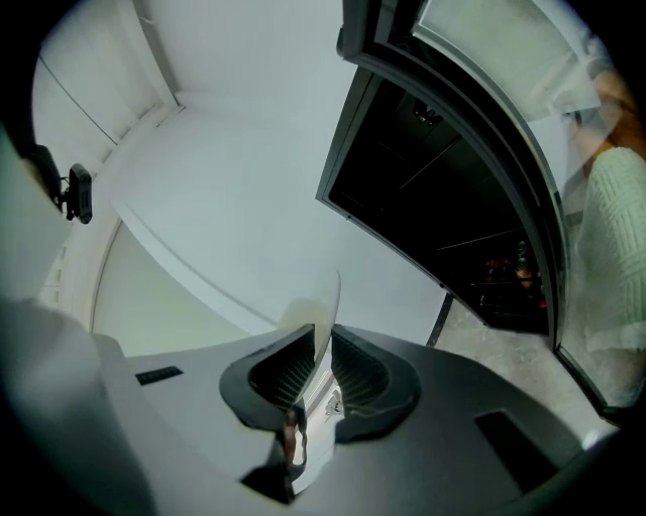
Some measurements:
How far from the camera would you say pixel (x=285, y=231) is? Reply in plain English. The distance from the camera to pixel (x=285, y=231) is 651 mm.
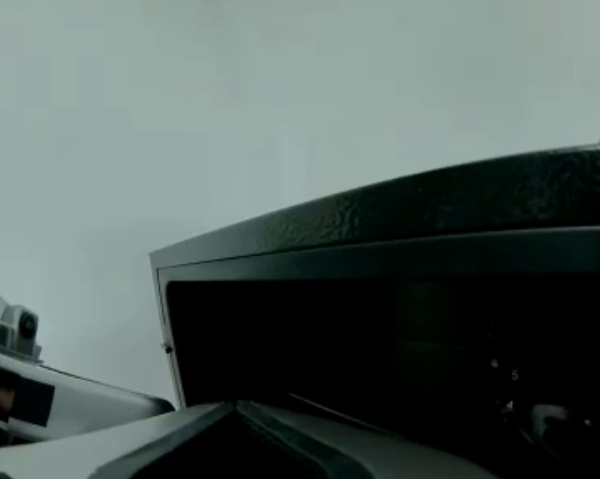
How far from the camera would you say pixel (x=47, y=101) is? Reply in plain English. The distance from the camera to pixel (x=47, y=101) is 331 mm.
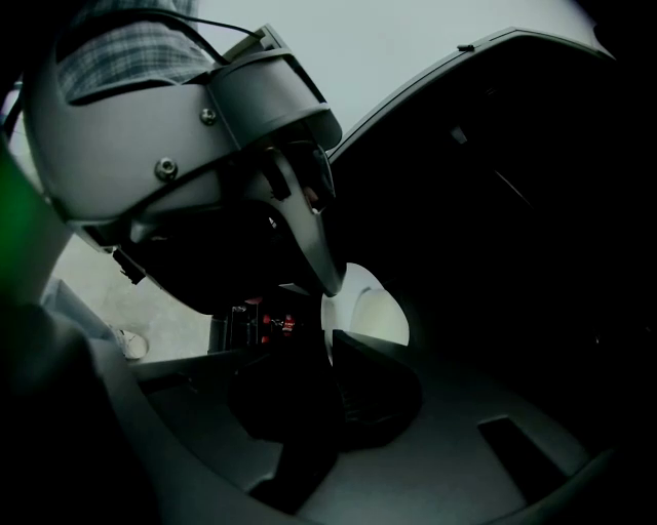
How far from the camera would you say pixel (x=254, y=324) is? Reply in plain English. The distance from the camera to pixel (x=254, y=324) is 483 mm.
